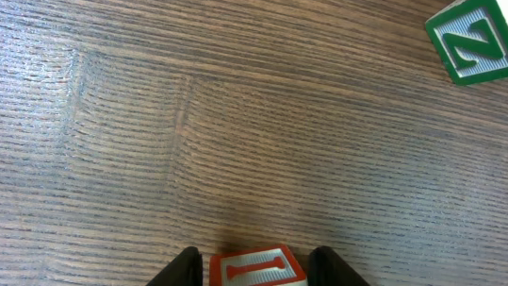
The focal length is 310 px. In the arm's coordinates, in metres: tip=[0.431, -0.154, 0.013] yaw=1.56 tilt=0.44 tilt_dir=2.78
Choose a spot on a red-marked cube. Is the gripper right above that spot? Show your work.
Red-marked cube: at (255, 278)
Spot straight below the gripper: (257, 259)
Offset right in the picture: about -0.001 m
Offset up in the picture: about -0.004 m
Picture right, in the arm's axes = (cos(yaw), sin(yaw)) = (cos(1.56), sin(1.56)) = (0.011, 1.000)
Picture up, in the arm's axes = (-sin(yaw), cos(yaw)) = (-1.000, 0.011)
Move = offset right * picture right + offset up * picture up = -0.001 * (0.011, 1.000) + (-0.004) * (-1.000, 0.011) = (0.004, -0.001) m
New position = tip + move = (0.431, -0.154) + (0.004, -0.001) = (0.435, -0.155) m
Length of the move = sqrt(0.004^2 + (-0.001)^2) = 0.004 m
Lined up (within 0.02 m)? 0.004 < 0.02, so yes
